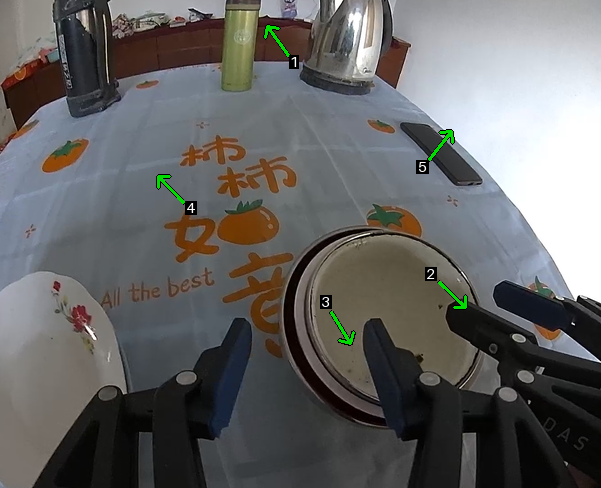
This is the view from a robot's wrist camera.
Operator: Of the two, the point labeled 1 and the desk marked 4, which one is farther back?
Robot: the point labeled 1
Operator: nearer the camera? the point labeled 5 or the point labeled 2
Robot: the point labeled 2
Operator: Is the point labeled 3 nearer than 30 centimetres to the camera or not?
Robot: yes
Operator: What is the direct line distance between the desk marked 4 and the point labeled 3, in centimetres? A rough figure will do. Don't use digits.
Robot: twenty-seven centimetres
